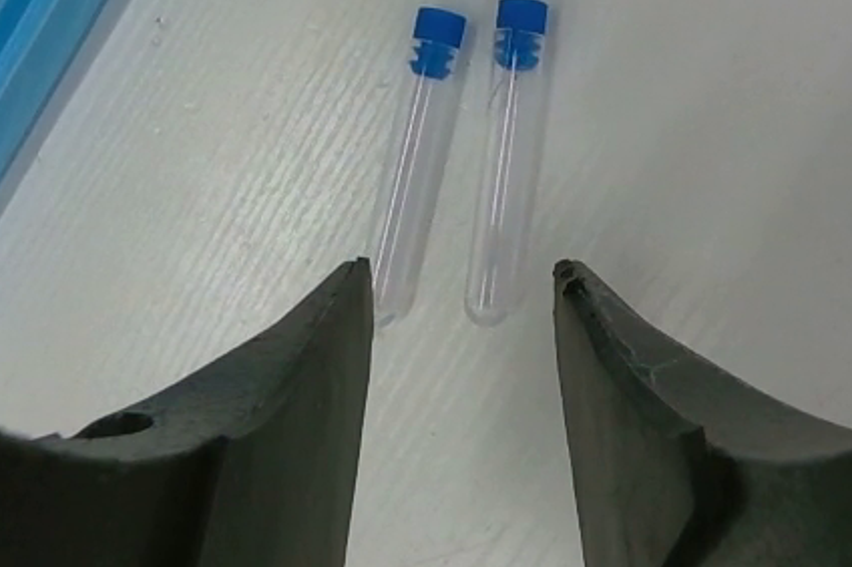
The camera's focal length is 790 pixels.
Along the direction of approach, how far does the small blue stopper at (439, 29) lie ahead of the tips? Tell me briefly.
Roughly 3 inches ahead of the tips.

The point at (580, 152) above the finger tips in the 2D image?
Yes.

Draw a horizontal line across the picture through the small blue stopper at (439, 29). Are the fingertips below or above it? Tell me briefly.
In the picture, the fingertips are below the small blue stopper at (439, 29).

